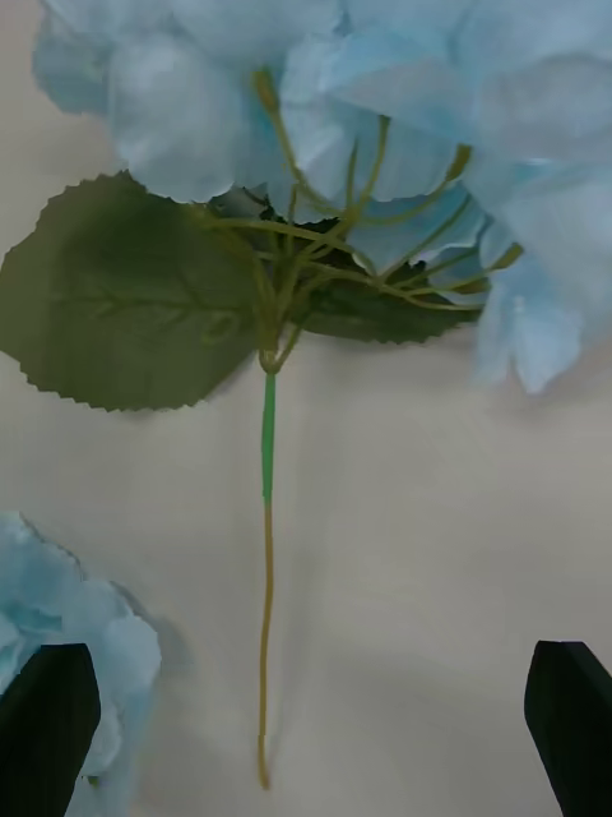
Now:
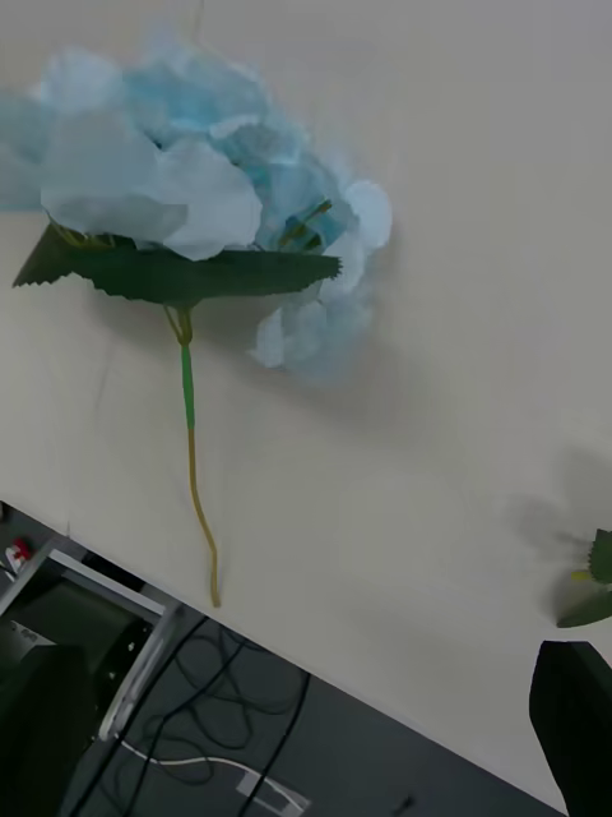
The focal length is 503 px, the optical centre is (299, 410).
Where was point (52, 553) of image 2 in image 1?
out of view
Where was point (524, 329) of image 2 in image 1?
[337, 718]
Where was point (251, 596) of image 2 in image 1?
out of view
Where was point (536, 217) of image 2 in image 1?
[312, 616]
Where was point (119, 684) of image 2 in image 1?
out of view
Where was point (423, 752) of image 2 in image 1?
out of view
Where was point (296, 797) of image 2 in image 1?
out of view
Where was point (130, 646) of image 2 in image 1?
out of view
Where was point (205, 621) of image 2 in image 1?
out of view
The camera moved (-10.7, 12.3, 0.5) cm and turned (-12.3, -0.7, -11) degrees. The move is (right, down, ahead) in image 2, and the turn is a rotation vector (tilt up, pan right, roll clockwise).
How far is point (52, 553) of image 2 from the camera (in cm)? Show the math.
Same point in image 1: out of view, so can't triangulate
Depth ≈ 60.3 cm
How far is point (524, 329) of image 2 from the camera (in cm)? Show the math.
Same point in image 1: (337, 718)
Lens distortion: small
Corrected for the turn = (337, 718) rotated by (12.3, 0.7, 11) degrees = (295, 587)
Disparity in y = 587 - 329 = 258 px
Pixels from centre = 587 - 410 = 177 px
Depth = (focal length × move down - pixels from centre × move ahead) / disparity = (503 × 12.3 - 177 × 0.5) / 258 = (6186.9 - 88.5) / 258 = 6098.4 / 258 = 23.6 cm
